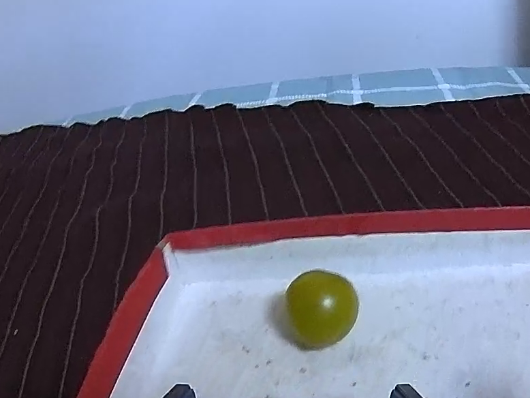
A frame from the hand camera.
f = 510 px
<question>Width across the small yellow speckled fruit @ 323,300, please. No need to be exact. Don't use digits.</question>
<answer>Three centimetres.</answer>
